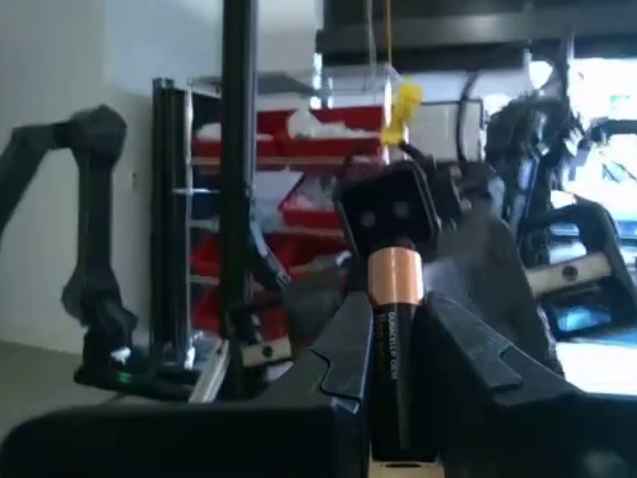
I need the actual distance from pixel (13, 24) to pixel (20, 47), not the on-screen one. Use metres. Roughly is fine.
0.15 metres
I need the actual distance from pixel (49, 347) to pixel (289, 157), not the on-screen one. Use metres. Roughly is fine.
2.06 metres
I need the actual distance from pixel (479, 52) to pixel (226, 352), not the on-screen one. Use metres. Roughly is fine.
3.31 metres
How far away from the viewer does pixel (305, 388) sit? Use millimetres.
62 millimetres
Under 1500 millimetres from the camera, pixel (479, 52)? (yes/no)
No
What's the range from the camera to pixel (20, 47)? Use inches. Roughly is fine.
113 inches
